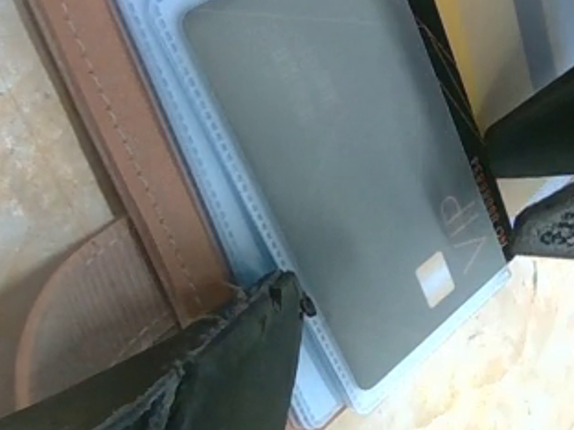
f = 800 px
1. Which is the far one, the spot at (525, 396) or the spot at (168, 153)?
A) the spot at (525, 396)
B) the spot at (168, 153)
A) the spot at (525, 396)
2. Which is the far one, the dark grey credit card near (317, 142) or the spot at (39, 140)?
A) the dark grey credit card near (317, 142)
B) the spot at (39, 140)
A) the dark grey credit card near (317, 142)
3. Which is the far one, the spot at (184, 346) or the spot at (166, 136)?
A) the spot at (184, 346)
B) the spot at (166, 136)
B) the spot at (166, 136)
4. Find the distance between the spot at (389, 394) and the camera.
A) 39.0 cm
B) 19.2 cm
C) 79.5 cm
B) 19.2 cm
